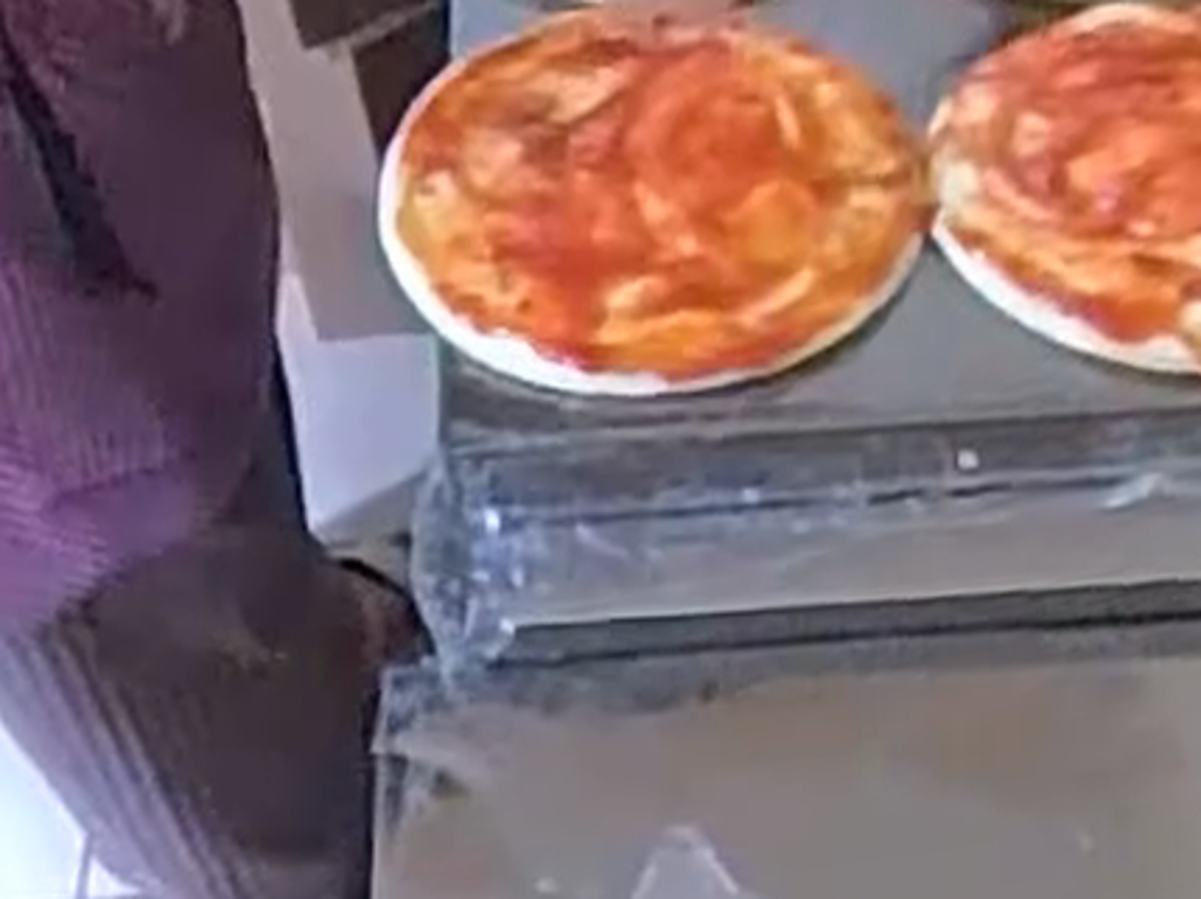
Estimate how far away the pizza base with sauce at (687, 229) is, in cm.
84.4
